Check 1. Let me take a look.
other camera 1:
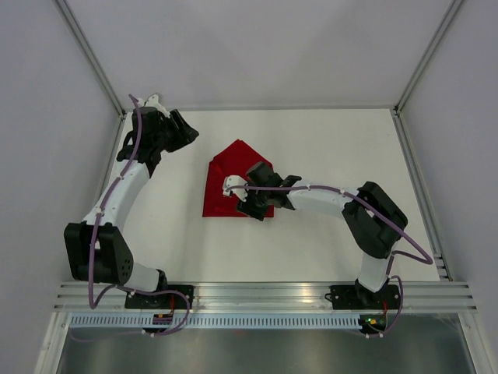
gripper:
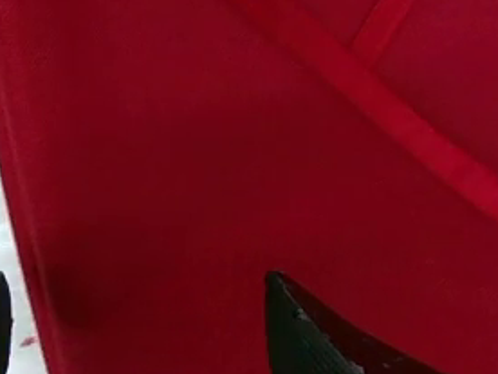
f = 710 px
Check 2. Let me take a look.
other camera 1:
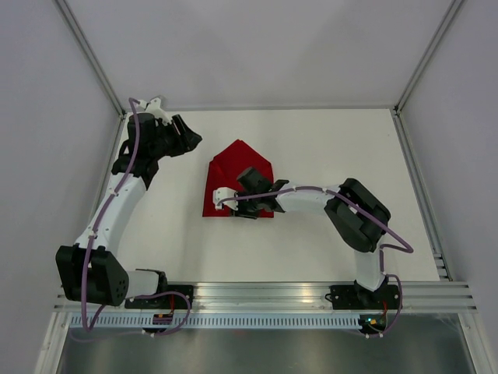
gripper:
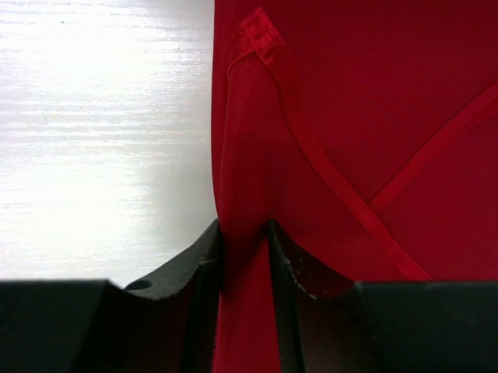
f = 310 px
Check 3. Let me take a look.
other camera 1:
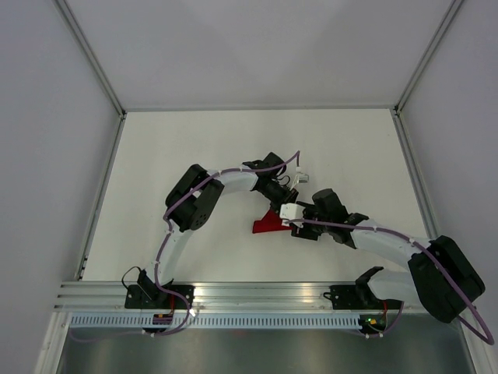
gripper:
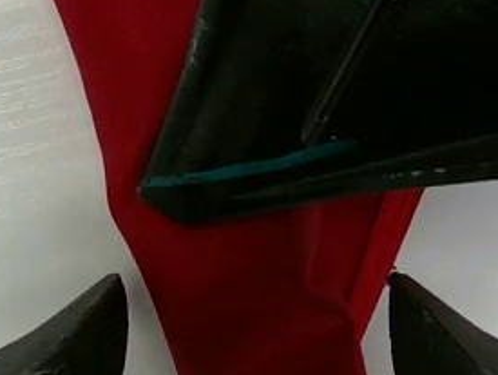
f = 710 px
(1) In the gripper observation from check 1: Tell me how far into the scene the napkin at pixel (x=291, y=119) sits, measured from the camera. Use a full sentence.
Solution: The distance between the lens and the napkin at pixel (x=291, y=119) is 17.6 centimeters.
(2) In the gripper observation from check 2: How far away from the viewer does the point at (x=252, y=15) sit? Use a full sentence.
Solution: The camera sees the point at (x=252, y=15) at a depth of 13.1 centimeters.
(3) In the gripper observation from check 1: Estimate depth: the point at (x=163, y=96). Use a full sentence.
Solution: The point at (x=163, y=96) appears at a camera distance of 16.5 centimeters.
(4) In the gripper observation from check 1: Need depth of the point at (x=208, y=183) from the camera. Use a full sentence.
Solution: The point at (x=208, y=183) sits 17.3 centimeters from the camera.
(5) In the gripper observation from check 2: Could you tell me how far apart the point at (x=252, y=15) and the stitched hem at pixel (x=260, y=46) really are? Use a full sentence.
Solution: The stitched hem at pixel (x=260, y=46) lies at a distance from the point at (x=252, y=15) of about 1.3 centimeters.
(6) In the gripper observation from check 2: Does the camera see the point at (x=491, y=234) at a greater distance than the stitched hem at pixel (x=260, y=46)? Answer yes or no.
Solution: Yes
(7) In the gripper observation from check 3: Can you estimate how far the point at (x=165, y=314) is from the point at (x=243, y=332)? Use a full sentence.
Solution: From the point at (x=243, y=332) to the point at (x=165, y=314) it is 1.7 centimeters.
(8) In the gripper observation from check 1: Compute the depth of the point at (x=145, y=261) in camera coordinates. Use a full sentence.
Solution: From where the picture was taken, the point at (x=145, y=261) is about 17.4 centimeters away.
